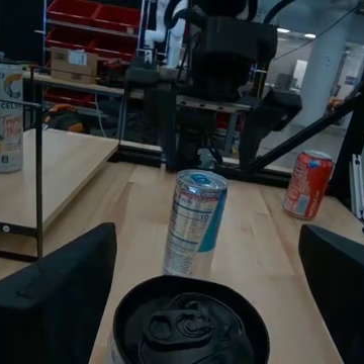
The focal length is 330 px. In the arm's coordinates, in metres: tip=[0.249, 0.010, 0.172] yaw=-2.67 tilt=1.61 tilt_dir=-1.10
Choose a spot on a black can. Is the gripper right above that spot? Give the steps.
Black can: at (189, 325)
Going straight down, the gripper lands at: (199, 316)
Gap right in the picture ≈ -0.004 m
Gap up in the picture ≈ -0.005 m
Picture right, in the arm's axes = (cos(yaw), sin(yaw)) = (cos(-2.67), sin(-2.67)) = (-0.891, -0.454)
Picture up, in the arm's axes = (-sin(yaw), cos(yaw)) = (0.454, -0.891)
Move = gap right × picture right + gap up × picture up = -0.004 × (-0.891, -0.454) + (-0.005) × (0.454, -0.891) = (0.001, 0.006) m
New position = tip + move = (0.249, 0.010) + (0.001, 0.006) = (0.250, 0.016) m
Distance to move = √(0.001² + 0.006²) = 0.006 m
Lined up (within 0.02 m)? 0.006 < 0.02, so yes
